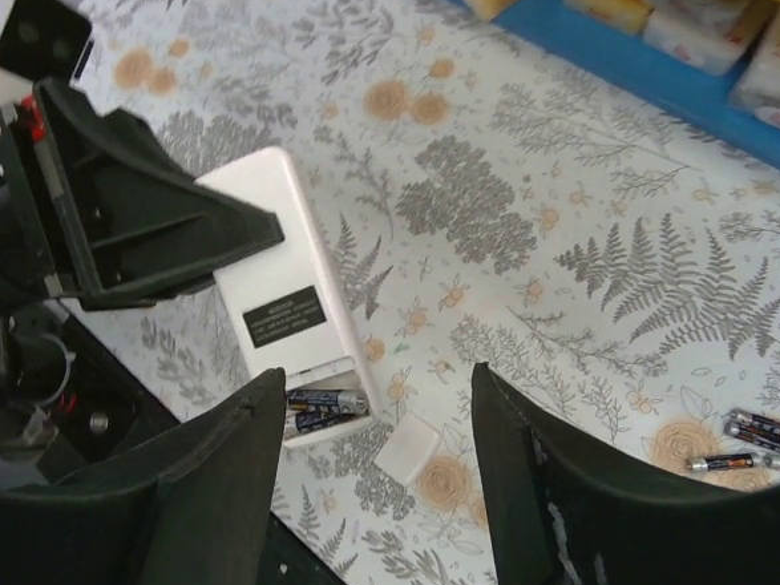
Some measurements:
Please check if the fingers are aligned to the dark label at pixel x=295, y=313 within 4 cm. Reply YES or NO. NO
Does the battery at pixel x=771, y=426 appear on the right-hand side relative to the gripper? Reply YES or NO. YES
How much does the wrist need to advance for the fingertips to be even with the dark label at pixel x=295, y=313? approximately 6.6 cm
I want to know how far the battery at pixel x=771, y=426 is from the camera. approximately 34.5 cm
